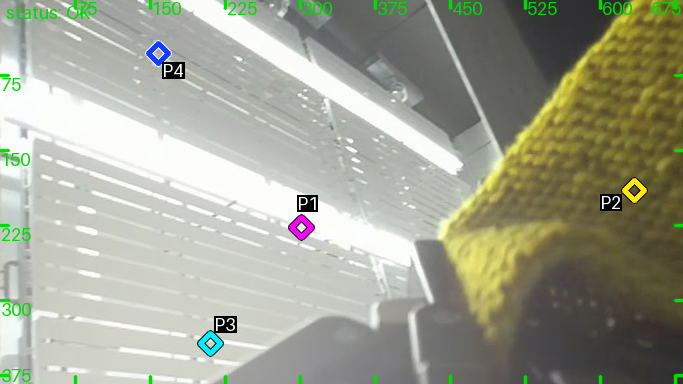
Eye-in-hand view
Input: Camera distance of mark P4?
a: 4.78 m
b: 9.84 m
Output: a: 4.78 m
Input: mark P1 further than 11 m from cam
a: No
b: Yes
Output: a: No
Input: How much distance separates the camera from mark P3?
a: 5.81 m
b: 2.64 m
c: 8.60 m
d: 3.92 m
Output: d: 3.92 m
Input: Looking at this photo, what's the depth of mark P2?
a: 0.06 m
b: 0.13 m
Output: b: 0.13 m
